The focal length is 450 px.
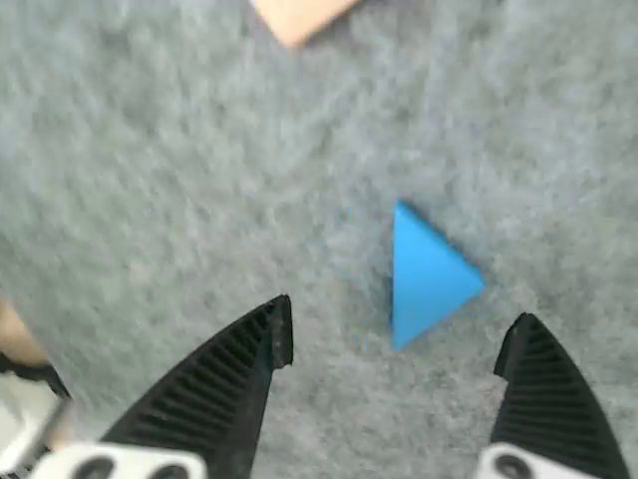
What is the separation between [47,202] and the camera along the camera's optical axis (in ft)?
0.468

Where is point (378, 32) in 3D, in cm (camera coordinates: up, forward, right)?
(4.8, 10.4, 1.1)

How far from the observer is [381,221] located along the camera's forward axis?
0.421 ft

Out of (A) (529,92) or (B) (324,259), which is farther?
(B) (324,259)

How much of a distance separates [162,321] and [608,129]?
0.147 metres

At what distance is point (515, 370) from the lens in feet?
0.319

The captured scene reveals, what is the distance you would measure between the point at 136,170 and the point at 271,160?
4.1cm

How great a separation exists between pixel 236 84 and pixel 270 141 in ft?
0.054

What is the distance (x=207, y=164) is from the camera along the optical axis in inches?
5.02

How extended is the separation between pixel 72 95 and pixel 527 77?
0.387 ft

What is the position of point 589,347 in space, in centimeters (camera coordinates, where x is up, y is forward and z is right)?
(-3.3, 13.8, 7.9)

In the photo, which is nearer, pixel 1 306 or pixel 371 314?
pixel 371 314

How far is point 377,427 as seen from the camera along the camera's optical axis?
0.170 metres

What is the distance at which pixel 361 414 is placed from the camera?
0.551ft

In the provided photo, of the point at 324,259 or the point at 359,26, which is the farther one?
the point at 324,259

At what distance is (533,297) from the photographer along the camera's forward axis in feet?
0.435

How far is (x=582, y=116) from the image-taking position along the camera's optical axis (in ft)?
0.349

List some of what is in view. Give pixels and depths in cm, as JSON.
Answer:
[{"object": "small blue triangle", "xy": [425, 273], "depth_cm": 12.5}]
